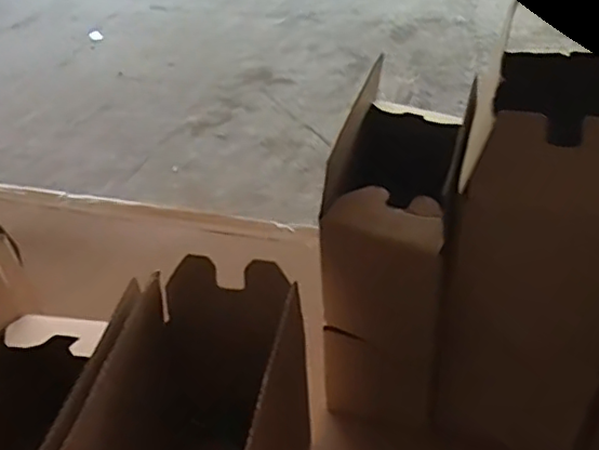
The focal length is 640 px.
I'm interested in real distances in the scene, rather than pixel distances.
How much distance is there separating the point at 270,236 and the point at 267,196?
123.4cm

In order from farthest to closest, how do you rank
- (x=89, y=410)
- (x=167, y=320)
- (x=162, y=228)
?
(x=162, y=228) → (x=167, y=320) → (x=89, y=410)

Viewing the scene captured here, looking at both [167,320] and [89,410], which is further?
[167,320]

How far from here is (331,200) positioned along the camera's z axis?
52.4cm

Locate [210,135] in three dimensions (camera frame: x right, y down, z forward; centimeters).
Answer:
(-38.7, -38.7, 275.8)

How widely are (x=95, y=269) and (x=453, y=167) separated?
0.61m

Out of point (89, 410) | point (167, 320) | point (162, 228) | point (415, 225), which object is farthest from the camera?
point (162, 228)

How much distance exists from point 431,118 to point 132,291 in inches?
12.33

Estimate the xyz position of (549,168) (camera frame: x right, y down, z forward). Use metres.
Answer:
(0.174, -0.039, 0.442)

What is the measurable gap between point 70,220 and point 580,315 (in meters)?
0.78

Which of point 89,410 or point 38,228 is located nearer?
point 89,410

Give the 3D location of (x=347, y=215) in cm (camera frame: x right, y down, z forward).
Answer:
(3.9, -0.8, 51.9)

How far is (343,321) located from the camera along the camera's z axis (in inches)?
23.58

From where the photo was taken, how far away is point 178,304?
58.2cm

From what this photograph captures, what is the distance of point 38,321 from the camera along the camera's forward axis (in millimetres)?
570

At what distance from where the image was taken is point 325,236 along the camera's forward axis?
21.00 inches

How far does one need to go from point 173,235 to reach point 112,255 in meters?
0.10

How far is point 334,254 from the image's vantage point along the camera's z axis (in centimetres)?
54.3

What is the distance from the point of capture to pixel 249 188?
2473 millimetres

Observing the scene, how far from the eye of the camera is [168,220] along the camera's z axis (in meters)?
0.91

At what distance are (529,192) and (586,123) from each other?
0.198ft

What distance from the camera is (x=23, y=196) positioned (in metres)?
1.07
